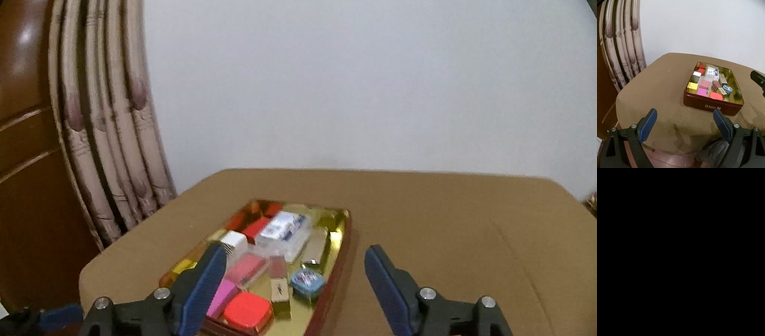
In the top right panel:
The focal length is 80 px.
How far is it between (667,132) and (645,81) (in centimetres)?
24.6

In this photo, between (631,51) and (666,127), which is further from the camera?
(631,51)

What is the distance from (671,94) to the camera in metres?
0.275

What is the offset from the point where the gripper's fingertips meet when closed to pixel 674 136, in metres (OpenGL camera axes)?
(-0.024, -0.084, -0.034)

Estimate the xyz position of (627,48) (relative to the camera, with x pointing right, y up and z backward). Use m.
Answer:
(-0.508, 0.335, -0.579)

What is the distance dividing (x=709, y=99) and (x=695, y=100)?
3.7cm

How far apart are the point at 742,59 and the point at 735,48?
13.0 centimetres

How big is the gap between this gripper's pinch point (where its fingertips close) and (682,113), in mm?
95

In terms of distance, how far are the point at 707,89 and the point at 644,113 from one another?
0.723 ft

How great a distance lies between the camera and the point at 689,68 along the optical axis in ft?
1.427

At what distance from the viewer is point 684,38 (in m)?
0.589

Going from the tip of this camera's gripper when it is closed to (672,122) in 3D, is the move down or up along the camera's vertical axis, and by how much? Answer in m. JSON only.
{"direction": "down", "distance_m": 0.060}

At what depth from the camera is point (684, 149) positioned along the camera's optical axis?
134 millimetres

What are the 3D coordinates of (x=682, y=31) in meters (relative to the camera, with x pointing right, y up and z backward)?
(0.005, 0.432, -0.555)

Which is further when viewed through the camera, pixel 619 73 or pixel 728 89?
pixel 619 73

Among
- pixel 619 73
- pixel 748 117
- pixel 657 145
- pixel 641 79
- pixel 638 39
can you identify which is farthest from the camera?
pixel 638 39

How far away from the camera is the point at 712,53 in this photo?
0.603 meters

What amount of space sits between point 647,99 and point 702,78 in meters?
0.215

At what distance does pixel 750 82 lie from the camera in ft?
1.148

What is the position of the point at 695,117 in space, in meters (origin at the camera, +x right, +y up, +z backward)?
(0.038, -0.092, -0.202)

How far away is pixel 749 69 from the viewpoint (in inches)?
20.03

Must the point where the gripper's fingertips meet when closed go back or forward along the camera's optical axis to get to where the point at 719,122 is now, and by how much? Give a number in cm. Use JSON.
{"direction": "back", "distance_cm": 4.9}

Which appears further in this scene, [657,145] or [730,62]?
[730,62]

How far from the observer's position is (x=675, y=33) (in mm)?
579

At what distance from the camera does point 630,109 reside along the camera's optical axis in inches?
8.49

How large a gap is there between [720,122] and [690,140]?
11.9 centimetres

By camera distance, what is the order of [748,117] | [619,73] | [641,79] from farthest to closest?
1. [619,73]
2. [641,79]
3. [748,117]
